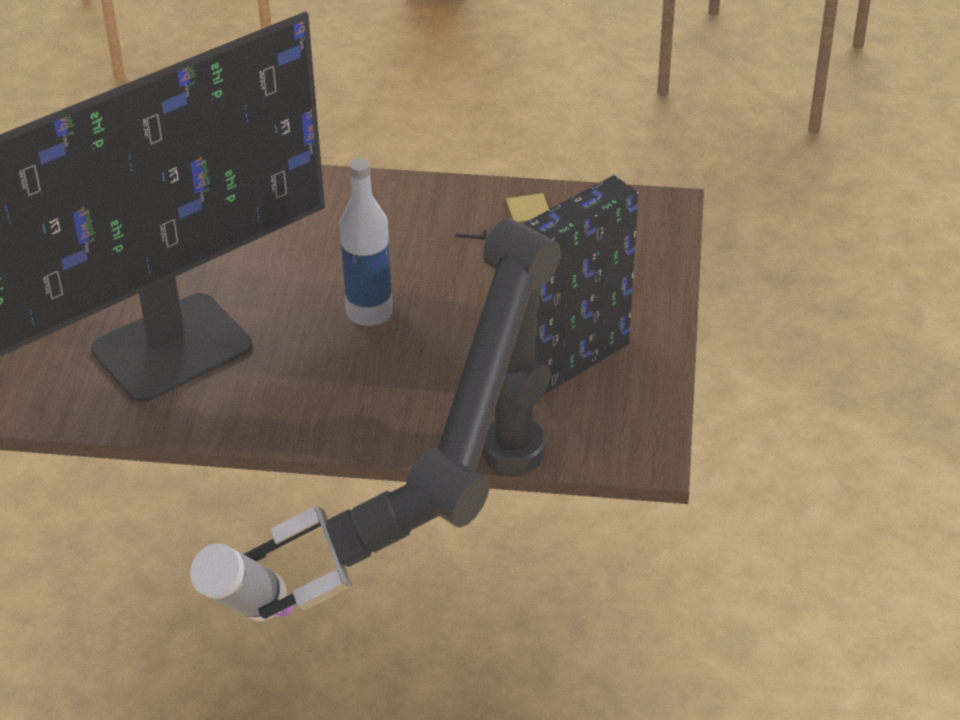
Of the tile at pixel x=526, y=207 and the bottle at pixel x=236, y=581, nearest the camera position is the bottle.
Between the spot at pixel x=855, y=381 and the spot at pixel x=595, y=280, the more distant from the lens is the spot at pixel x=855, y=381.
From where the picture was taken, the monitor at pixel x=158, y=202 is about 2.86 m away.
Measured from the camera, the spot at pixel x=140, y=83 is 2.71 m away.
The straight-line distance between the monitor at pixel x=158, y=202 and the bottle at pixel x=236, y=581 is 0.73 m.
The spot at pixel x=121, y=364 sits 3.02 m from the camera.
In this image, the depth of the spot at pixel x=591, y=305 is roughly 2.92 m.
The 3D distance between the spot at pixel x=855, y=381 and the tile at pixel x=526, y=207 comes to 0.97 m.
